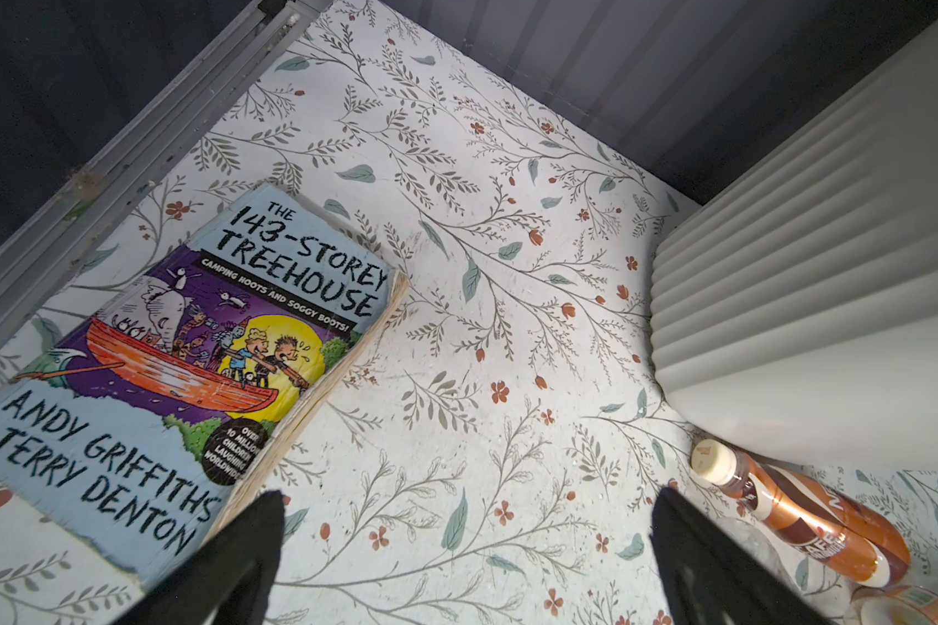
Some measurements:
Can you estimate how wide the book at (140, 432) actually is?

~13.1 cm

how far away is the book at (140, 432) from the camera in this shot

~19.1 cm

